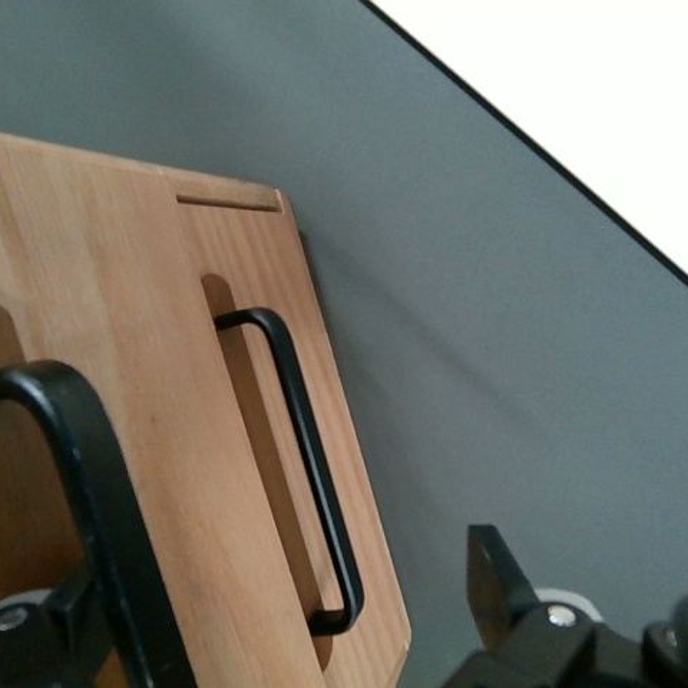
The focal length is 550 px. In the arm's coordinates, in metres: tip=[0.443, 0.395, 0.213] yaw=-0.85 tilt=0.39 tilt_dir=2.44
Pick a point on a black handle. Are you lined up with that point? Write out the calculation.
Black handle: pixel (58, 394)
Going straight down, the gripper lands at: (451, 363)
Offset right in the picture ~ -0.038 m
Offset up in the picture ~ 0.048 m (measured parallel to the ground, though from here the point appears below the landing spot)
Picture right, in the arm's axes = (cos(yaw), sin(yaw)) = (cos(-0.85), sin(-0.85)) = (0.660, -0.751)
Picture up, in the arm's axes = (-sin(yaw), cos(yaw)) = (0.751, 0.660)
Move = offset right * picture right + offset up * picture up = -0.038 * (0.660, -0.751) + 0.048 * (0.751, 0.660) = (0.011, 0.060) m
Target = tip + move = (0.443, 0.395) + (0.011, 0.060) = (0.454, 0.455) m
Distance to move = sqrt(0.011**2 + 0.060**2) = 0.061 m
Lined up (within 0.02 m)? 0.061 >= 0.02, so no
